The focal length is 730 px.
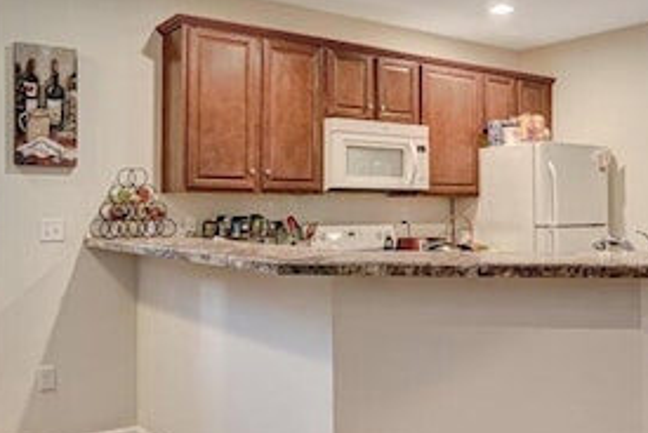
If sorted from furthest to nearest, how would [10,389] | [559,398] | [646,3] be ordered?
1. [646,3]
2. [10,389]
3. [559,398]

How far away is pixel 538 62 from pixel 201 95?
10.2ft

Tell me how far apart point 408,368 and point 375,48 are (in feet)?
9.39

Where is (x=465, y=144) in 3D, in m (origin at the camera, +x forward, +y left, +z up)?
(5.25, -1.01, 0.52)

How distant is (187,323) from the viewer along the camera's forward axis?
346cm

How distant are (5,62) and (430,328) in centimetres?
254

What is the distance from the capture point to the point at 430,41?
17.6 feet

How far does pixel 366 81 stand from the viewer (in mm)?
4715

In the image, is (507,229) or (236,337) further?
(507,229)

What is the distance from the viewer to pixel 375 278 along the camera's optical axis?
243 centimetres

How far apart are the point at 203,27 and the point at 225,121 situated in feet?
1.70

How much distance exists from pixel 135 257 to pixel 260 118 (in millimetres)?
1049

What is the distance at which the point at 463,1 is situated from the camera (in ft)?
14.9

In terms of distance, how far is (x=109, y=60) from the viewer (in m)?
3.92

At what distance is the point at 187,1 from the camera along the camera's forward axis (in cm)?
421

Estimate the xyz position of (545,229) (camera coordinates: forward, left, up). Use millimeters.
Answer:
(4870, -1459, -80)

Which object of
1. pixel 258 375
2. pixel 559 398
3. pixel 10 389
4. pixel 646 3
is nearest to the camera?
pixel 559 398

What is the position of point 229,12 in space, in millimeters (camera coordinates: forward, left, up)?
(4345, 569, 1229)

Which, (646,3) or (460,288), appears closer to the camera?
(460,288)

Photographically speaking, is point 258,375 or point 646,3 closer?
point 258,375

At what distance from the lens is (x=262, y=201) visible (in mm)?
4522

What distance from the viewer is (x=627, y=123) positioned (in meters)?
5.17

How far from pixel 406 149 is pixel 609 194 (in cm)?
157
